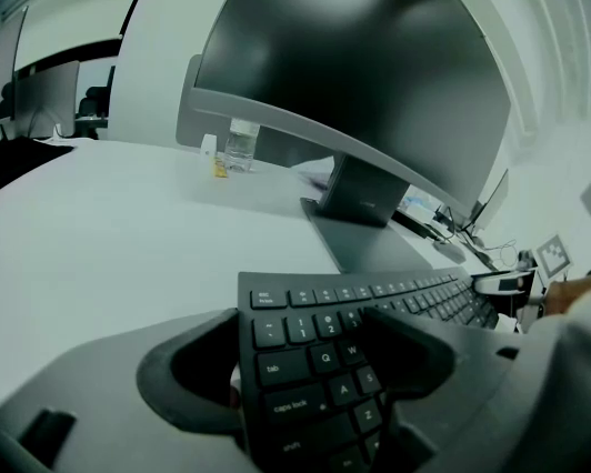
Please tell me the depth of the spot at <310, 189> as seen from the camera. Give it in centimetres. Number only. 40.0
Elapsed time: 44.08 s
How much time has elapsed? 44.08 seconds
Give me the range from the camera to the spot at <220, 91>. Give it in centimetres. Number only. 9.5
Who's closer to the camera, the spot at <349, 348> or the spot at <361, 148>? spot at <349, 348>
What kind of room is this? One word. Office
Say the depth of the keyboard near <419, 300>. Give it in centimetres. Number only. 12.7
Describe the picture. A gripper holds a dark keyboard over a white desk, with a large monitor, a clear bottle and other computer equipment behind it.
